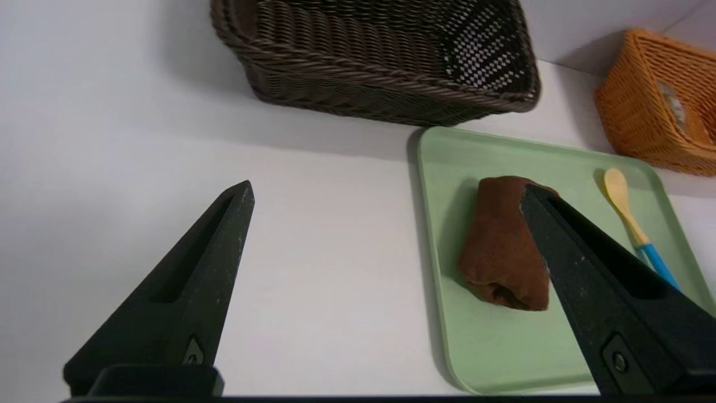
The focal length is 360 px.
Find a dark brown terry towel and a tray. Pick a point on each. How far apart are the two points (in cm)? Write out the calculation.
Dark brown terry towel: at (503, 269), depth ≈ 30.3 cm
Tray: at (513, 354), depth ≈ 33.0 cm
Gap in the image plane ≈ 8.6 cm
Depth gap = 33.0 - 30.3 = 2.7 cm
Total distance = sqrt(gap in the image plane^2 + depth gap^2) = sqrt(8.6^2 + 2.7^2) = 9.0 cm
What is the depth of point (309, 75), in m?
0.27
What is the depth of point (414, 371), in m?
0.30
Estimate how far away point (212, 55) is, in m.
0.35
